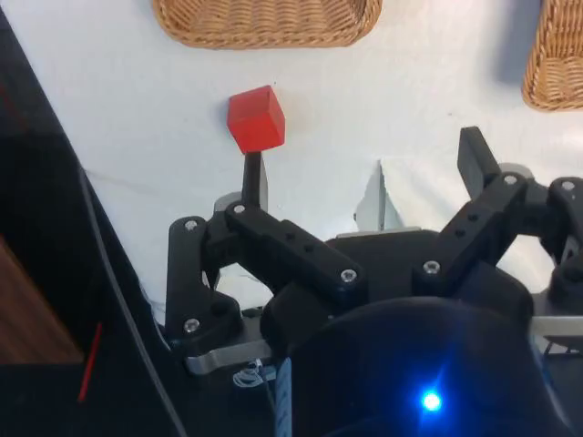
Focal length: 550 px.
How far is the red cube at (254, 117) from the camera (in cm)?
62.3
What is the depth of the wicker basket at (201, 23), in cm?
48.3
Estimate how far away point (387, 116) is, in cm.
64.1
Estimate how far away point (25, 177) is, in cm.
151.1
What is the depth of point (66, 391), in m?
1.145
